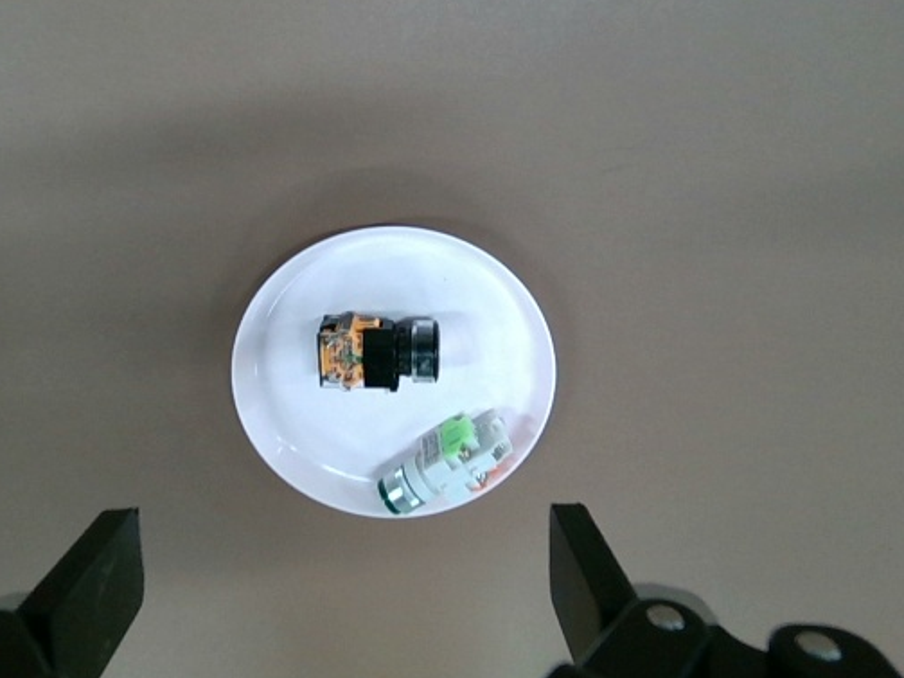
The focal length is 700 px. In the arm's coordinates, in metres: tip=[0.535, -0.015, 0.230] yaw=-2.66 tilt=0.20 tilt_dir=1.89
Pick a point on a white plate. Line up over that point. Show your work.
White plate: at (333, 441)
Where the gripper would land: (379, 244)
Offset right in the image ≈ -0.030 m
Offset up in the image ≈ -0.125 m
Image right, in the arm's axes = (cos(yaw), sin(yaw)) = (cos(-2.66), sin(-2.66)) = (-0.886, -0.463)
Image up, in the arm's axes = (-sin(yaw), cos(yaw)) = (0.463, -0.886)
Move = offset right * image right + offset up * image up = -0.030 * (-0.886, -0.463) + (-0.125) * (0.463, -0.886) = (-0.031, 0.125) m
Goal = tip + move = (0.535, -0.015) + (-0.031, 0.125) = (0.504, 0.110) m
Length of the move = sqrt((-0.031)^2 + 0.125^2) = 0.129 m
Lined up before the move (within 0.02 m)? 0.129 >= 0.02, so no
